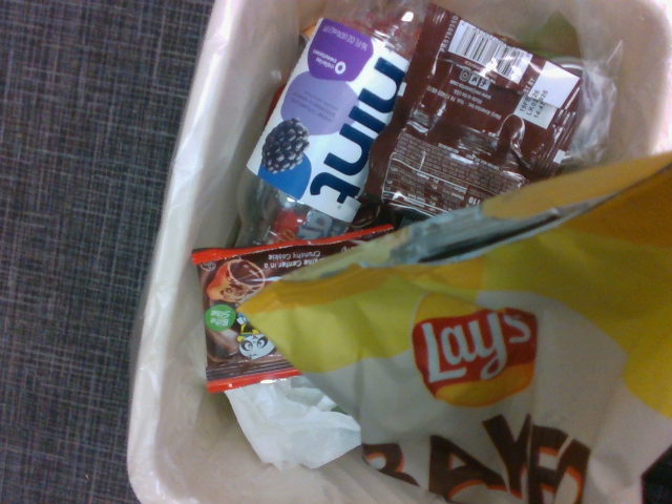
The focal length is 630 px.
Q: Quick one: depth of the surface at (181, 208)?
Options: 58 cm | 117 cm | 29 cm | 14 cm
A: 29 cm
Q: i need the depth for the surface at (143, 420)
Options: 123 cm | 31 cm | 61 cm | 15 cm
A: 31 cm
Q: Need depth of the surface at (211, 111) from the camera.
Options: 60 cm | 28 cm
A: 28 cm
Q: So how far is the surface at (665, 97) from the surface at (153, 414)?
Options: 27 cm | 69 cm | 109 cm | 43 cm
A: 27 cm
